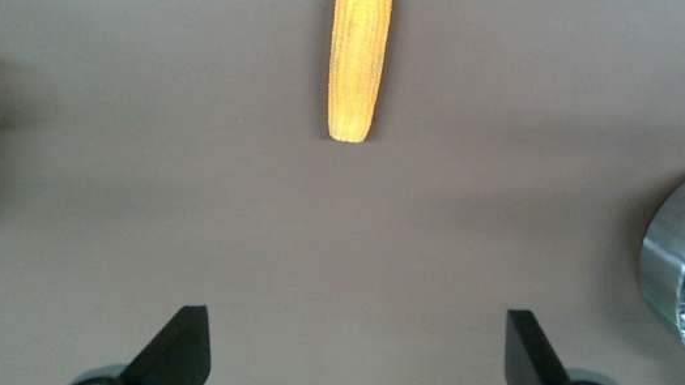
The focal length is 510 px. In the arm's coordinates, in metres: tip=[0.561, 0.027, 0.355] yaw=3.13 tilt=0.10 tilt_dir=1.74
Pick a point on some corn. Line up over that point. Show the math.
Corn: at (358, 58)
Going straight down, the gripper lands at: (374, 121)
Error right in the image: about -0.013 m
Error up in the image: about 0.066 m
Image right, in the arm's axes = (cos(yaw), sin(yaw)) = (cos(3.13), sin(3.13)) = (-1.000, 0.012)
Image up, in the arm's axes = (-sin(yaw), cos(yaw)) = (-0.012, -1.000)
Move = error right * image right + error up * image up = -0.013 * (-1.000, 0.012) + 0.066 * (-0.012, -1.000) = (0.012, -0.066) m
New position = tip + move = (0.561, 0.027) + (0.012, -0.066) = (0.573, -0.039) m
Length of the move = sqrt(0.012^2 + (-0.066)^2) = 0.067 m
Lined up already (within 0.02 m)? 0.067 >= 0.02, so no
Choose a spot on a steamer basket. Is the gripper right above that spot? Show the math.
Steamer basket: at (673, 253)
Going straight down, the gripper lands at: (374, 121)
Error right in the image: about 0.293 m
Error up in the image: about -0.128 m
Image right, in the arm's axes = (cos(yaw), sin(yaw)) = (cos(3.13), sin(3.13)) = (-1.000, 0.012)
Image up, in the arm's axes = (-sin(yaw), cos(yaw)) = (-0.012, -1.000)
Move = error right * image right + error up * image up = 0.293 * (-1.000, 0.012) + (-0.128) * (-0.012, -1.000) = (-0.291, 0.132) m
New position = tip + move = (0.561, 0.027) + (-0.291, 0.132) = (0.270, 0.159) m
Length of the move = sqrt((-0.291)^2 + 0.132^2) = 0.320 m
Lined up (within 0.02 m)? 0.320 >= 0.02, so no
